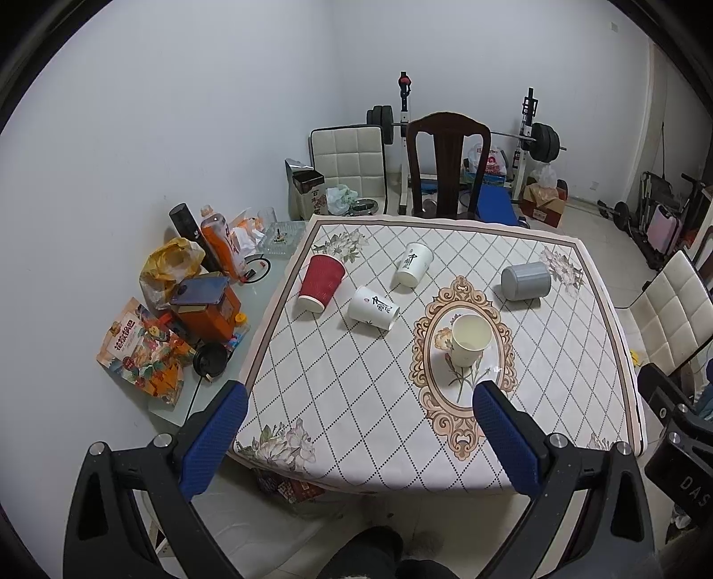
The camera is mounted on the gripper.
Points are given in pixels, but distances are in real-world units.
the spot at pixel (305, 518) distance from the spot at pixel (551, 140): 247.7 centimetres
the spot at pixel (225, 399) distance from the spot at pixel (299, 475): 41.0 centimetres
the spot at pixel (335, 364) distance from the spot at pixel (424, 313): 21.3 centimetres
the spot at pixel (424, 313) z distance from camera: 56.9 centimetres
